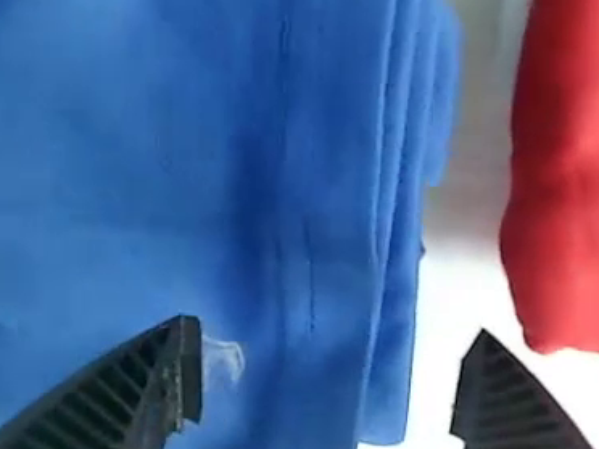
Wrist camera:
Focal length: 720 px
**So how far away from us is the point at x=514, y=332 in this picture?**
172 mm.

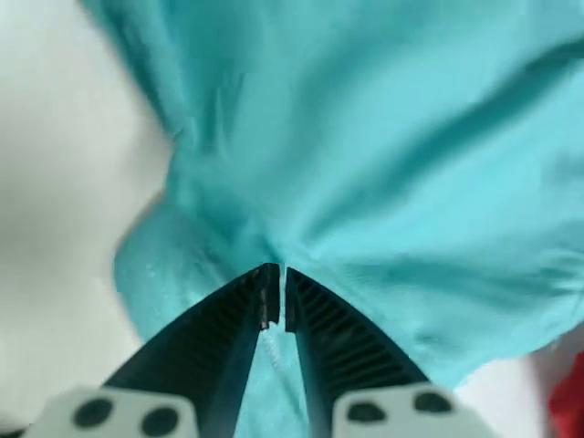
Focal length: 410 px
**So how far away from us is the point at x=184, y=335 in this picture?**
98 mm.

